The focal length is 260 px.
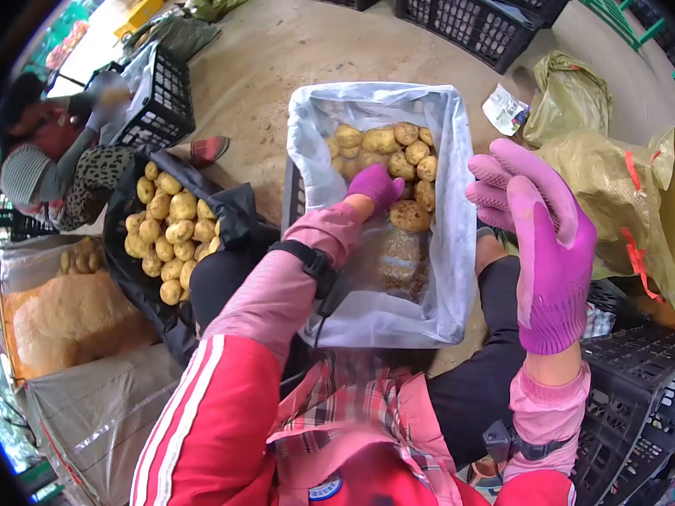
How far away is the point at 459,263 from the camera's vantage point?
40.9cm

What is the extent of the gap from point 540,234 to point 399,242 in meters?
0.562

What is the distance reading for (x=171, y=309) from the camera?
54.6 centimetres

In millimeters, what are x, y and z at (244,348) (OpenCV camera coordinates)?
(-83, 82, 207)

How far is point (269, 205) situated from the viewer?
0.753 metres

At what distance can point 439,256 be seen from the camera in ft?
1.713

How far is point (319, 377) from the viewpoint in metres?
0.414

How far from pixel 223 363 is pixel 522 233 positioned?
237 millimetres

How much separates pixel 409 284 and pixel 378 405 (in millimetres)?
354

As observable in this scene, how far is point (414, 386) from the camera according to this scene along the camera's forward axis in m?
0.379

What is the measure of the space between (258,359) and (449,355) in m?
0.606

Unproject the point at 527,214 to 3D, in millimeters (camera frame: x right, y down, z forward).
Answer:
(106, -24, 117)

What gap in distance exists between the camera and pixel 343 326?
17.77 inches

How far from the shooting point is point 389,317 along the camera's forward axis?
469 millimetres

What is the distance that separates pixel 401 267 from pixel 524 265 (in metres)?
0.547

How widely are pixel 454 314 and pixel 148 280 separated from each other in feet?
2.435

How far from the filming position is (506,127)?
2.042 feet

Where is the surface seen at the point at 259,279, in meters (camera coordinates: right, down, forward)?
(-0.085, 0.028, 0.272)
